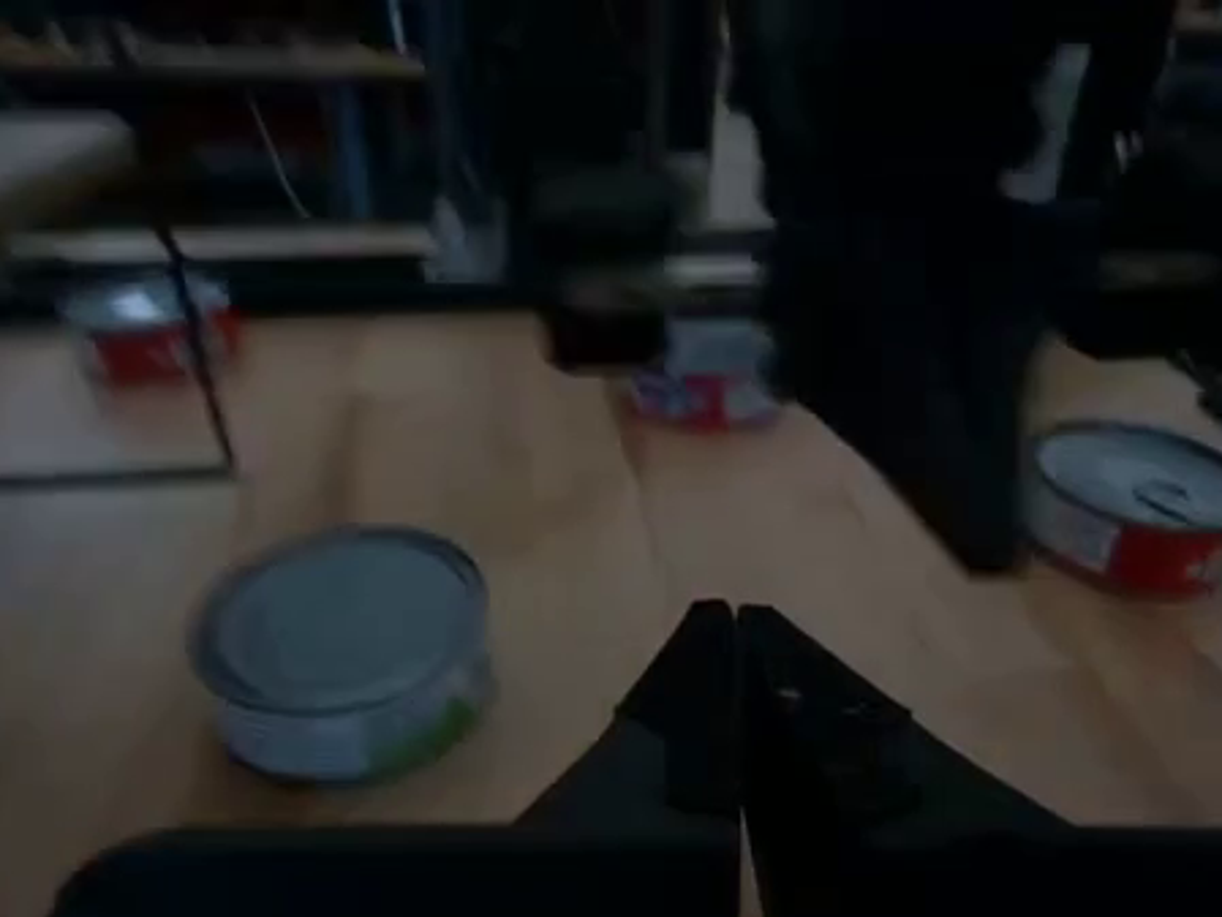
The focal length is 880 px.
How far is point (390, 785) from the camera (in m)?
0.247
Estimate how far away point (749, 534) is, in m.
0.359
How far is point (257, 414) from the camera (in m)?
0.432
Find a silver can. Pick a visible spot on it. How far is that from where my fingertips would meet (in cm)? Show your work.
Where the fingertips would meet: pixel (752, 651), depth ≈ 11.0 cm
Silver can: pixel (344, 654), depth ≈ 25.0 cm
Forward = object depth − fingertip depth = 25.0 − 11.0 = 14.0 cm
Right of the fingertips ≈ -10.3 cm
Down from the fingertips ≈ 2.5 cm
Straight-line distance = √(forward² + right² + down²) = √(14.0² + (-10.3)² + 2.5²) = 17.6 cm
